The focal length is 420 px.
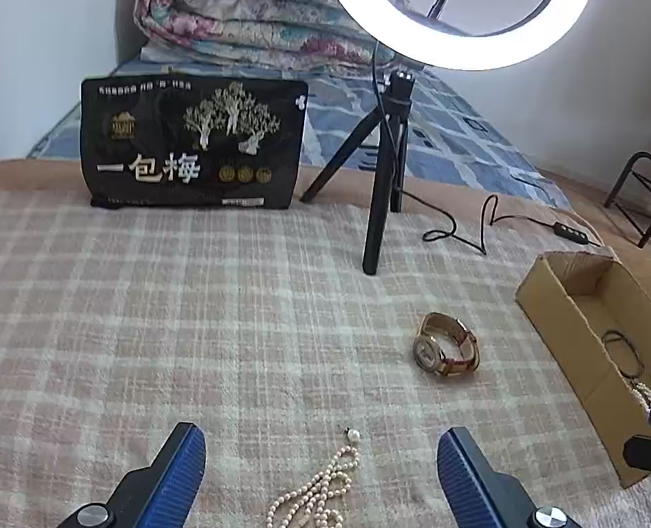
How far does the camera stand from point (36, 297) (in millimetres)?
308

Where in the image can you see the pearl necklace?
(312, 503)

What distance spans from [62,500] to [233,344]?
0.575 feet

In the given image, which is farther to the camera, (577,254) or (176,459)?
(577,254)

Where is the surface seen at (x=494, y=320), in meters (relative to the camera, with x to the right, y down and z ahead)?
(0.175, 0.055, 0.411)

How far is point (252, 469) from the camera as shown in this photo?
0.246 metres

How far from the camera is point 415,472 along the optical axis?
10.41 inches

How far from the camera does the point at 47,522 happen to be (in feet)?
0.586

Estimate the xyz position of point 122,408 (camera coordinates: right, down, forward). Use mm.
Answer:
(-140, 96, 255)

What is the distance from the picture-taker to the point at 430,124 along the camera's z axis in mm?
910

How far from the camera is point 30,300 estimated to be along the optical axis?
0.304 meters

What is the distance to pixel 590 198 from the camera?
1.809 metres

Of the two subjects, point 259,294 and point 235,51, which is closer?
point 259,294

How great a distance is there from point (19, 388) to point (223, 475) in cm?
16.7

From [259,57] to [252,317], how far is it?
888mm

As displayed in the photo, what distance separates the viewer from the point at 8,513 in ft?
0.567

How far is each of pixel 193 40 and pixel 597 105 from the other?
1.804 metres

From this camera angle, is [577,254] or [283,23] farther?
[283,23]
